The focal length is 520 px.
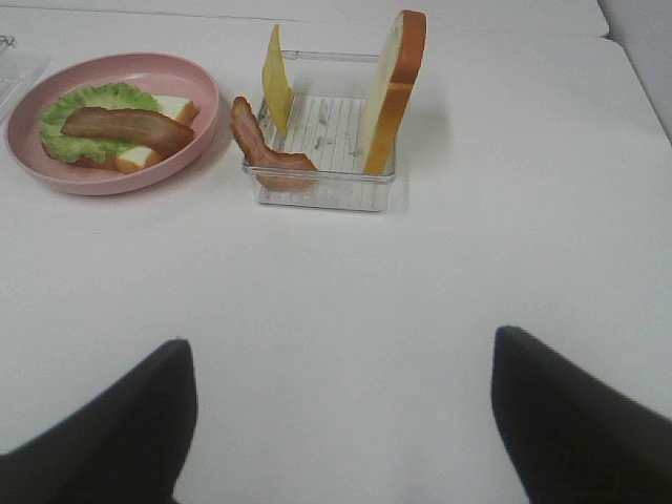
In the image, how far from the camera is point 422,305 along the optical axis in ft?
1.355

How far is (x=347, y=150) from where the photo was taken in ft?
1.747

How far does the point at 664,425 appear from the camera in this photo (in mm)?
77

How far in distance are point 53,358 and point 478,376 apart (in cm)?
30.6

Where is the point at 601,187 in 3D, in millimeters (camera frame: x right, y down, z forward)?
(250, -43, 499)

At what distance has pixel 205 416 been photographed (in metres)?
0.356

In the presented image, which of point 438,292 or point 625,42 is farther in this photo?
point 625,42

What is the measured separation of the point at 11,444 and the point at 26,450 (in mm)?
334

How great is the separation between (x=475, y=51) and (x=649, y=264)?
337mm

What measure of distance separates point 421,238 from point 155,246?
22.9cm

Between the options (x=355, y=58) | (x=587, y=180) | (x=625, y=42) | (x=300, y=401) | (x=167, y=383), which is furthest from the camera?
(x=625, y=42)

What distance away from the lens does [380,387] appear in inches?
14.49

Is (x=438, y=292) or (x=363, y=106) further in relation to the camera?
(x=363, y=106)

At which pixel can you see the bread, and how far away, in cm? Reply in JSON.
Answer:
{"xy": [393, 88], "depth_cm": 42.5}

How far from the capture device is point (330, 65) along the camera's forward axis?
56.6 centimetres

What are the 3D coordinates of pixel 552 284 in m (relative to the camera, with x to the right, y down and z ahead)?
(0.175, 0.041, 0.427)

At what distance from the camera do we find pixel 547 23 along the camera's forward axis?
69.2 centimetres

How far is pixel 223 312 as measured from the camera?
1.342ft
